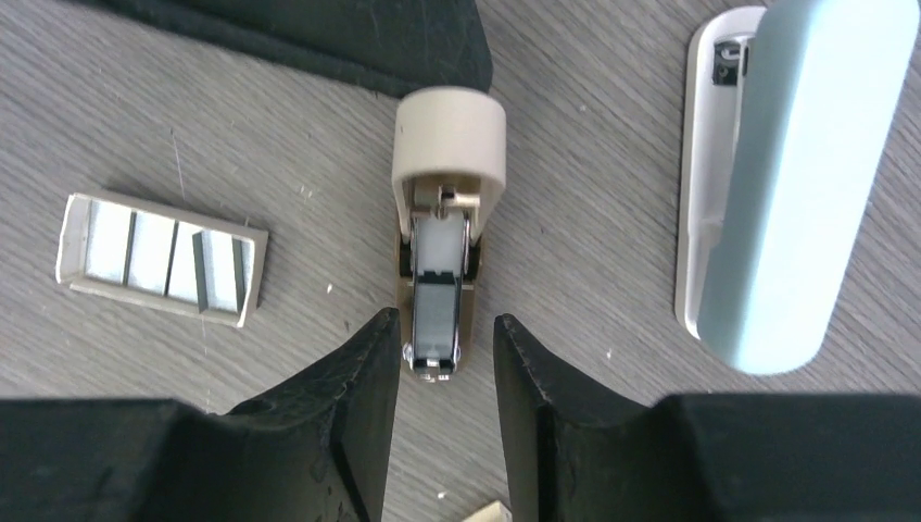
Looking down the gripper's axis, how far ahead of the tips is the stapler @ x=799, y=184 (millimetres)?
6 millimetres
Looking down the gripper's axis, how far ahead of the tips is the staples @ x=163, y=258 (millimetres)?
17 millimetres
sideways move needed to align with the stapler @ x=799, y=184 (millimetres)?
87 millimetres to the right
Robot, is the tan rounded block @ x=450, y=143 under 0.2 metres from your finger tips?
yep
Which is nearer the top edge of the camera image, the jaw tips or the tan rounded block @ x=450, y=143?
the tan rounded block @ x=450, y=143
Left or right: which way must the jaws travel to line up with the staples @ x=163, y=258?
left
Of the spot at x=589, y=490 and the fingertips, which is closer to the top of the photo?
the fingertips
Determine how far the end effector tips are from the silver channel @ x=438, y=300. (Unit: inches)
0.5 inches
